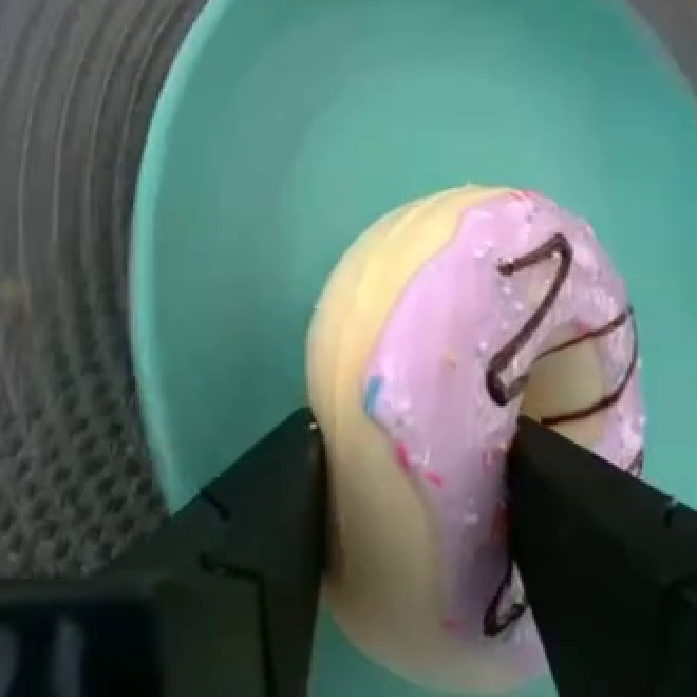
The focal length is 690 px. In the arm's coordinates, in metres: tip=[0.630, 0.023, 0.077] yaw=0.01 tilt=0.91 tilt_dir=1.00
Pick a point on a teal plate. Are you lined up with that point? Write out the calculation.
Teal plate: pixel (294, 129)
Where the gripper would land if it went straight down: (424, 443)
Gap right in the image ≈ -0.011 m
Gap up in the image ≈ 0.072 m
Image right, in the arm's axes = (cos(yaw), sin(yaw)) = (cos(0.01), sin(0.01)) = (1.000, 0.010)
Image up, in the arm's axes = (-sin(yaw), cos(yaw)) = (-0.010, 1.000)
Move = gap right × image right + gap up × image up = -0.011 × (1.000, 0.010) + 0.072 × (-0.010, 1.000) = (-0.012, 0.072) m
New position = tip + move = (0.630, 0.023) + (-0.012, 0.072) = (0.618, 0.095) m
Length of the move = √((-0.012)² + 0.072²) = 0.073 m
Lined up (within 0.02 m)? 0.073 ≥ 0.02, so no
